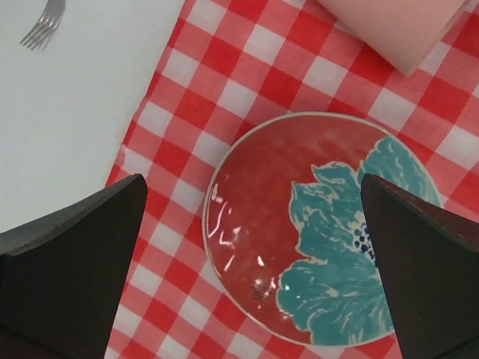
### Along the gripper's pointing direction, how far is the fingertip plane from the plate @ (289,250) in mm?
The approach-axis offset between the TCP and the plate is 62 mm.

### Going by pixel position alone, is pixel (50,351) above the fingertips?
No.

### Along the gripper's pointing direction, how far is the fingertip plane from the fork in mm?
The approach-axis offset between the TCP and the fork is 279 mm.

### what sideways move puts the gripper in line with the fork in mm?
The lateral offset of the fork from the gripper fingertips is 245 mm left.

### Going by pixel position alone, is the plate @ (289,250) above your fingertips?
No.

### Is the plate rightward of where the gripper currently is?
yes

